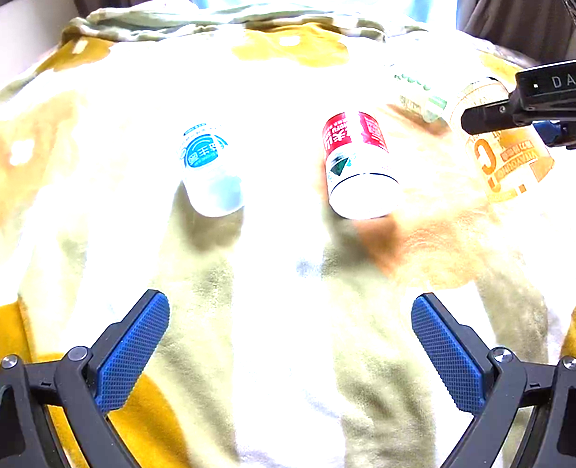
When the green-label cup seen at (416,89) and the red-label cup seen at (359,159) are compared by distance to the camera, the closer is the red-label cup.
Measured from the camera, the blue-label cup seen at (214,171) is 22.1 cm away.
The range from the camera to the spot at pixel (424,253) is 23.4 cm.
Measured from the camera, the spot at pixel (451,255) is 23.1 cm away.
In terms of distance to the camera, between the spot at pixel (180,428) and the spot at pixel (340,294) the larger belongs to the spot at pixel (340,294).
